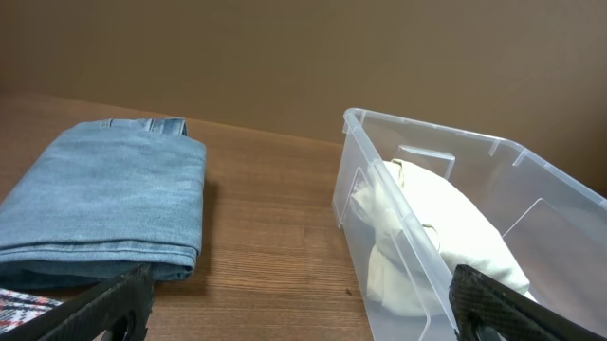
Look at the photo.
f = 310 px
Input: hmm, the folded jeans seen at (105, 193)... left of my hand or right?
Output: left
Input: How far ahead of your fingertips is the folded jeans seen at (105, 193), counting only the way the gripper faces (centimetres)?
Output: approx. 18.2 centimeters
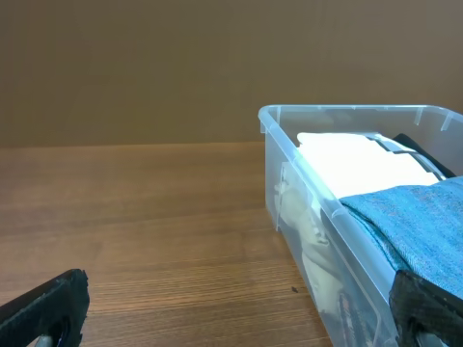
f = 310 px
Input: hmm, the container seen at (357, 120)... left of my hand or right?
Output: right
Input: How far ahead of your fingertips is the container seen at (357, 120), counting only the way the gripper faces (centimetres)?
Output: approx. 35.9 centimeters
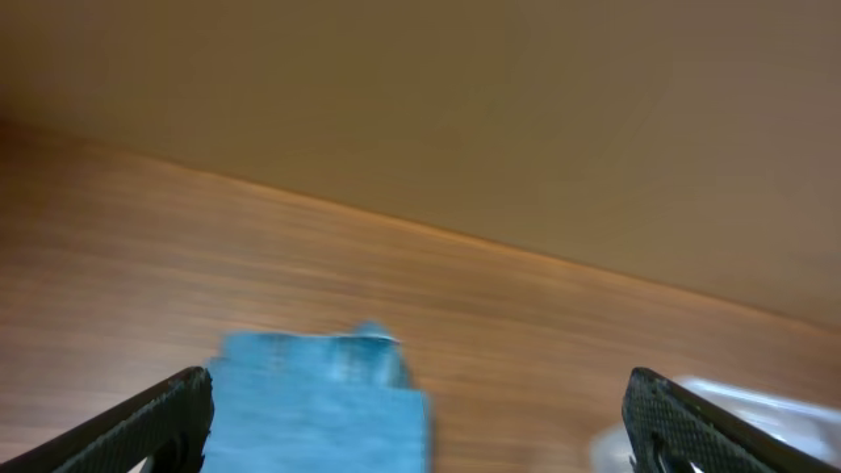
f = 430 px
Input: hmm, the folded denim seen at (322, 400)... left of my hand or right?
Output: left
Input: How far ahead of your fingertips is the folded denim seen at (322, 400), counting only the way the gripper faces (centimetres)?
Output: approx. 16.0 centimeters
